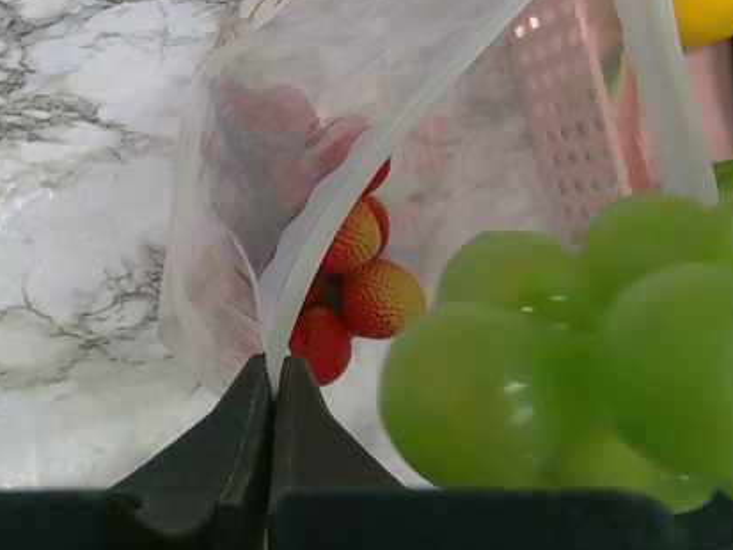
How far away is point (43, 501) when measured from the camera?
0.031 meters

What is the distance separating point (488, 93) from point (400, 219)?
0.294ft

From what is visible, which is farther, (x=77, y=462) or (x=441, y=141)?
(x=441, y=141)

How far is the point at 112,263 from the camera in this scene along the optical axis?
13.72 inches

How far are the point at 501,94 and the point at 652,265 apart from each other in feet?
1.049

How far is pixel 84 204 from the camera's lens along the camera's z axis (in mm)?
342

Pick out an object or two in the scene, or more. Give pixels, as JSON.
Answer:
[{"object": "pale zipper strip", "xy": [654, 27]}]

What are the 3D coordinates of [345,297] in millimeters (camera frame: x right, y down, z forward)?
(-11, 10, 330)

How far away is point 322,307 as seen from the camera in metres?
0.334

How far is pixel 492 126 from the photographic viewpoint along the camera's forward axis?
1.341 ft

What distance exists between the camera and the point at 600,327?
101 mm

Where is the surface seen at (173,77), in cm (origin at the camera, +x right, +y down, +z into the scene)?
(-9.9, -10.2, 35.1)

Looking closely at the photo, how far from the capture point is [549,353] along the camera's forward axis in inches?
3.95

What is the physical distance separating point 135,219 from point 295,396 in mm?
264

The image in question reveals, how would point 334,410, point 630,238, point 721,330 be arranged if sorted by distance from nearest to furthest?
point 721,330 → point 630,238 → point 334,410

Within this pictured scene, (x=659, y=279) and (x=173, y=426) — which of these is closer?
(x=659, y=279)

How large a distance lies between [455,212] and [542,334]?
30.6 centimetres

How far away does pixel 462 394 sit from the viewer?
0.324ft
